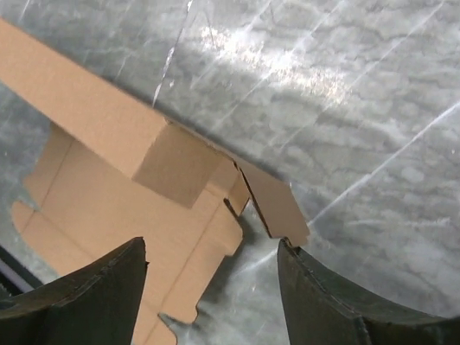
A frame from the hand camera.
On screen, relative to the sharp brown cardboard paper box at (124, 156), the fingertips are lower.
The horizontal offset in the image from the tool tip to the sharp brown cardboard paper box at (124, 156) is 3.2 cm to the left.
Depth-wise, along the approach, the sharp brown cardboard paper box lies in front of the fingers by 1.6 cm.
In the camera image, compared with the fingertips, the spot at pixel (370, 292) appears lower.
